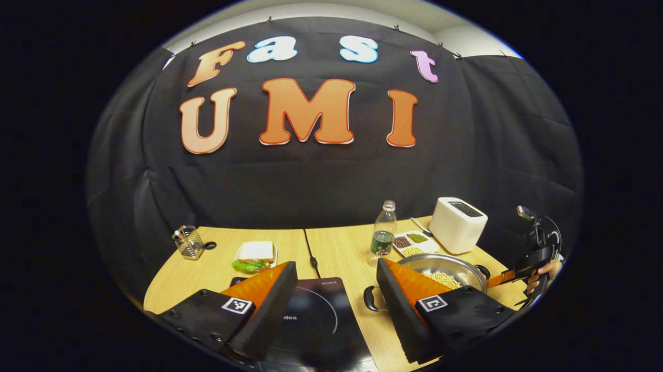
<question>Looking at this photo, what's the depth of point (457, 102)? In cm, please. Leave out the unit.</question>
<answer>65.8</answer>
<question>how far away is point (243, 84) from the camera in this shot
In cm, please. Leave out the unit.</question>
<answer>50.0</answer>
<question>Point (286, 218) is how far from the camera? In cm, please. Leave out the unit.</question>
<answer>70.8</answer>
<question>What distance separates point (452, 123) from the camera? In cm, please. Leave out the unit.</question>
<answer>70.1</answer>
